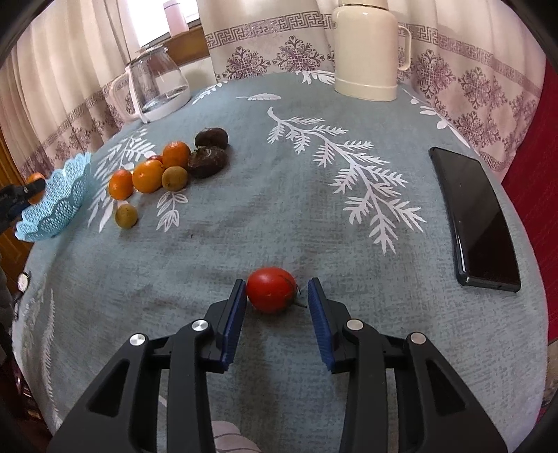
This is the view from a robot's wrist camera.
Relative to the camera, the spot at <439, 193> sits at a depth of 15.5cm.
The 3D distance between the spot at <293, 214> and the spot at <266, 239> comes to 2.9cm.
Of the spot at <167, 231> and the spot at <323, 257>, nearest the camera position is the spot at <323, 257>.
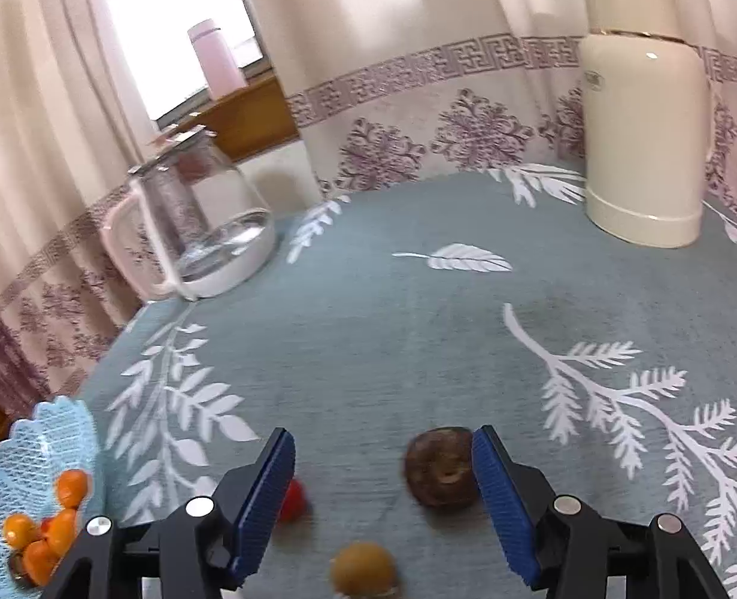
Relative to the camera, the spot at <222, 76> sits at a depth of 51.1cm.
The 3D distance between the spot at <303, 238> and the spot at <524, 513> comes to 41.6cm.
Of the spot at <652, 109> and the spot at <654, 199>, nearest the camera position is the spot at <652, 109>.
